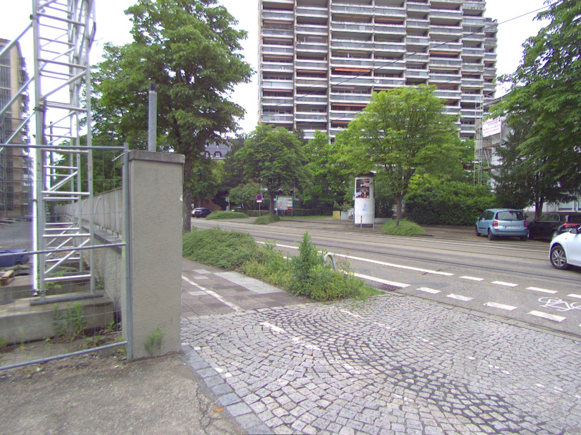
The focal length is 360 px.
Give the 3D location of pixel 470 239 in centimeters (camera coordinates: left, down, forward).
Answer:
(-905, 105, 1823)

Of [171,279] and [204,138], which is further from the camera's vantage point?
[204,138]

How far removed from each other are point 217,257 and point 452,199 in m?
22.9

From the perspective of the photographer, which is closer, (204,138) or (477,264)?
(477,264)

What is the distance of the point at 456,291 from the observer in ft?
23.6

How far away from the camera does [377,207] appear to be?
35578 millimetres

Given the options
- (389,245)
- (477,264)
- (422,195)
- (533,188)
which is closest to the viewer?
(477,264)

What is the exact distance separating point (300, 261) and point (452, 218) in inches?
940

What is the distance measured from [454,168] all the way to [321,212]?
1983 centimetres

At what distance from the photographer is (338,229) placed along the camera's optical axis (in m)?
24.7

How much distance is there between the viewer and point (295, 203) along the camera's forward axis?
56.7 metres

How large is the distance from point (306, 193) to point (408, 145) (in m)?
26.9

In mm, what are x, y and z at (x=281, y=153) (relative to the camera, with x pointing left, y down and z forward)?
(983, -6665, 38967)

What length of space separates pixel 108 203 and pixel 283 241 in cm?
1057

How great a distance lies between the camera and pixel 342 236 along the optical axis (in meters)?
18.6

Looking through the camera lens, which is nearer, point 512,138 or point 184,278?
point 184,278

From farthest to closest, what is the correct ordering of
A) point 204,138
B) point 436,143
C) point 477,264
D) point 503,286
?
point 436,143 → point 204,138 → point 477,264 → point 503,286

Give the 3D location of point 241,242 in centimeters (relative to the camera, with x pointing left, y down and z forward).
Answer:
(149, 73, 1077)

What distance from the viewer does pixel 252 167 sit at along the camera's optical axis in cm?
4259

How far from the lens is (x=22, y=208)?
294 cm

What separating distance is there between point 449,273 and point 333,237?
9.42 metres

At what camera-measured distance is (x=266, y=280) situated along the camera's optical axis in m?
7.83

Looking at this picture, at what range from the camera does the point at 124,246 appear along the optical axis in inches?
132
